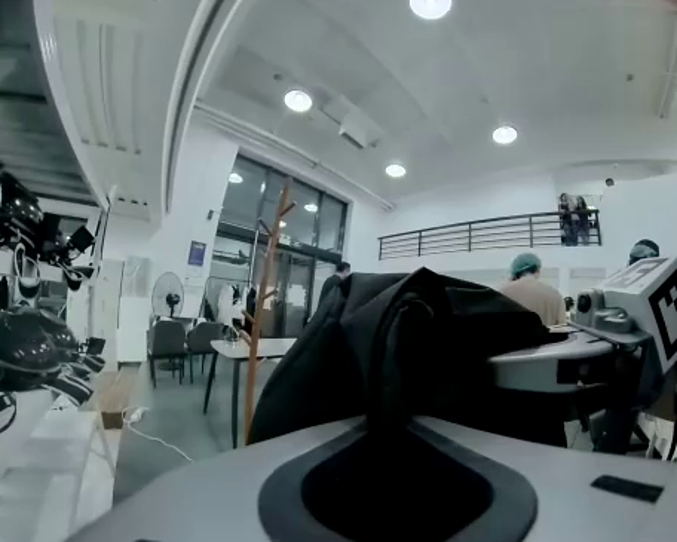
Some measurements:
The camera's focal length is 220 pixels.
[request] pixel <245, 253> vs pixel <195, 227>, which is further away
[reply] Pixel <245, 253>
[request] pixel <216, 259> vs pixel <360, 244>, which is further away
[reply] Pixel <360, 244>
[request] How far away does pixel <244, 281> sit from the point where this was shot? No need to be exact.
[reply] 5.0 m
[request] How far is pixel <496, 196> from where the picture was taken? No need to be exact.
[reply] 4.8 m
